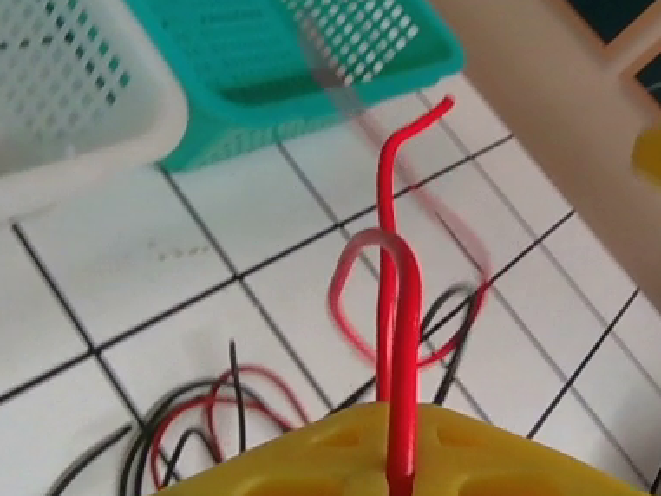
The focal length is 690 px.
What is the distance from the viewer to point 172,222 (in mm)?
426

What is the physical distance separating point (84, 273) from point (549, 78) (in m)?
0.552

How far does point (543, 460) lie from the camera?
0.247ft

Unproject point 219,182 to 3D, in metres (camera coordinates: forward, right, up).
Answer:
(0.461, -0.073, 0.044)

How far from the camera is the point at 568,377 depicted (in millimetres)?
546

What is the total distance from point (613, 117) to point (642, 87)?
0.045m

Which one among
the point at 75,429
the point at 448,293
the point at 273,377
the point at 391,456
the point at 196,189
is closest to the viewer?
the point at 391,456

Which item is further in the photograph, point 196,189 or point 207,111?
point 196,189

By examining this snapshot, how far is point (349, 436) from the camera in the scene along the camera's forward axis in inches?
3.32

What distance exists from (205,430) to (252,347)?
58mm

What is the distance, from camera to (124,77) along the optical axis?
1.122 ft

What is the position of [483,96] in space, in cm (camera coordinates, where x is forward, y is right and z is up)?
(78.3, 17.9, 17.8)

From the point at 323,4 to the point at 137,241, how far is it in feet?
0.908

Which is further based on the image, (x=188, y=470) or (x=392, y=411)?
(x=188, y=470)

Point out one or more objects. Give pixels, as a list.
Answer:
- red cable (401, 339)

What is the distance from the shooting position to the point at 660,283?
730 mm

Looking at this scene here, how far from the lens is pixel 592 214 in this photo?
752 mm

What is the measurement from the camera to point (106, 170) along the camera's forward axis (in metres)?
0.293
